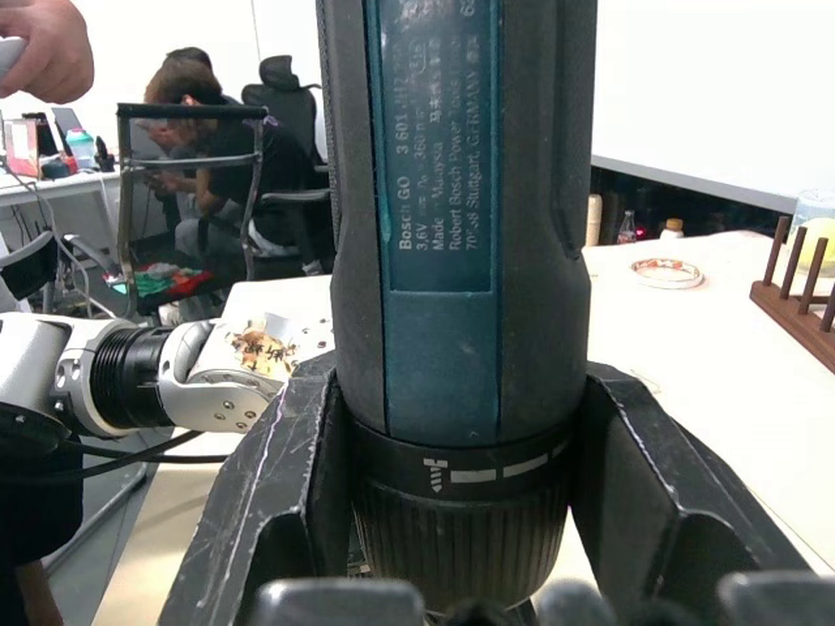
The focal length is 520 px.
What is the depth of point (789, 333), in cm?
50.4
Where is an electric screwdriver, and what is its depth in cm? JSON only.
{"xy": [459, 98], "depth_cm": 5.9}
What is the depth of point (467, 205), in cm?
6.1
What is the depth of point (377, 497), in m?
0.076
